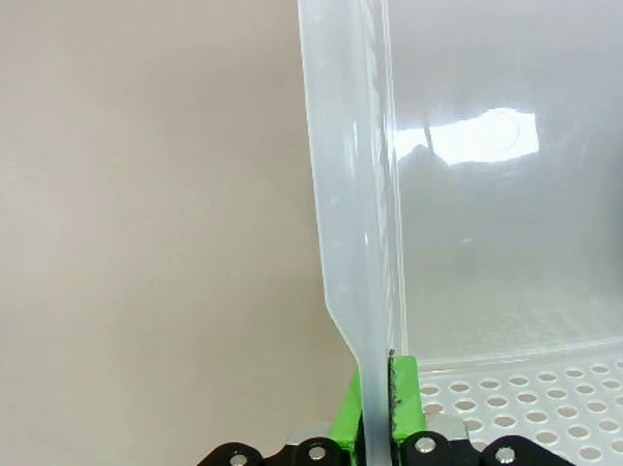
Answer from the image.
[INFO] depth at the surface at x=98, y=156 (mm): 227
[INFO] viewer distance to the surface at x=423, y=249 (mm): 217
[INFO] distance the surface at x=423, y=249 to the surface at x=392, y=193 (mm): 28
